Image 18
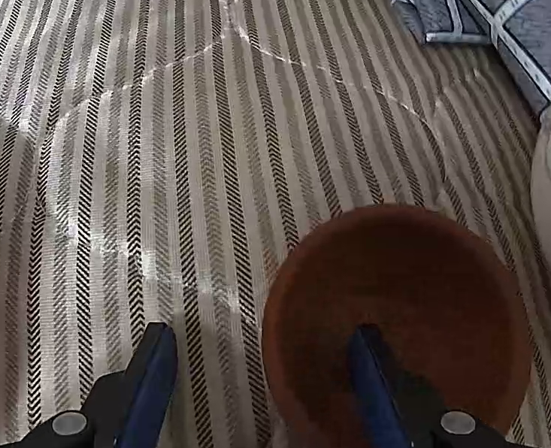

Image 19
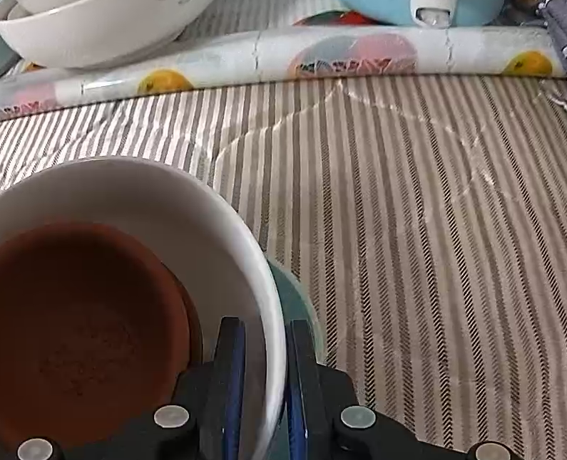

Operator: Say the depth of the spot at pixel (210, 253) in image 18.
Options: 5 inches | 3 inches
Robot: 5 inches
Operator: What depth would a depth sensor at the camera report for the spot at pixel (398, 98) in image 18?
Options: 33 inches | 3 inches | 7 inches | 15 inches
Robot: 7 inches
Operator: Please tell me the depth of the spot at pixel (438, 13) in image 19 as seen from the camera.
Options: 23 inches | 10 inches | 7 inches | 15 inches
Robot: 10 inches
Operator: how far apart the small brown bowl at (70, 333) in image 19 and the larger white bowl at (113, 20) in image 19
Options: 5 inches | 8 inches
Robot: 8 inches
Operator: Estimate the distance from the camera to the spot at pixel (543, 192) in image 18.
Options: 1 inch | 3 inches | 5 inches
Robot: 5 inches
